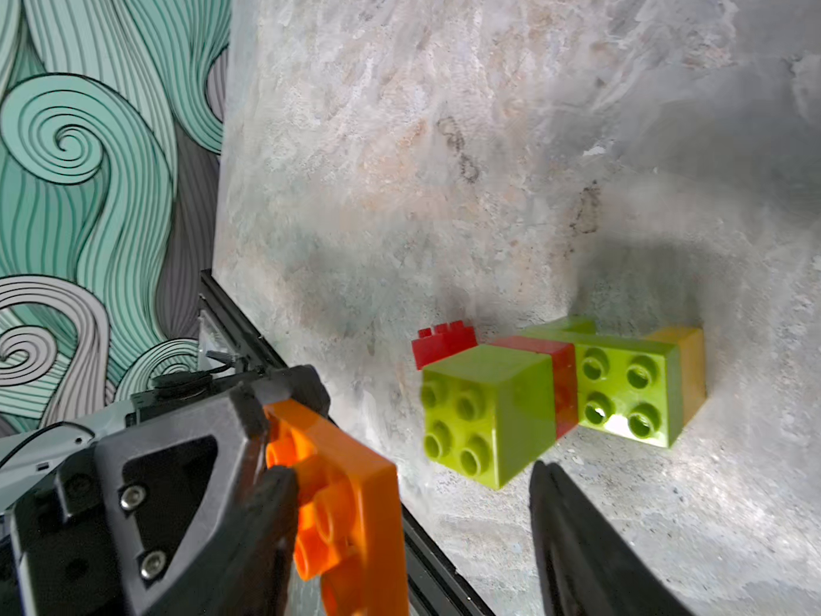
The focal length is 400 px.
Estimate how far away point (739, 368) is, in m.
0.169
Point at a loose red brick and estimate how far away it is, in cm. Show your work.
Position in the image: (441, 342)
Endpoints: (413, 353), (472, 327)
Size in pixels = sqrt((472 - 413)**2 + (353 - 327)**2) = 64 px
Actual size ~ 4.3 cm
Distance = focal length * actual size / size in pixels = 400 * 4.3 / 64 = 26.9 cm
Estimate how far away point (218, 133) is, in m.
0.672
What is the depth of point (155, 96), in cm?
60.2
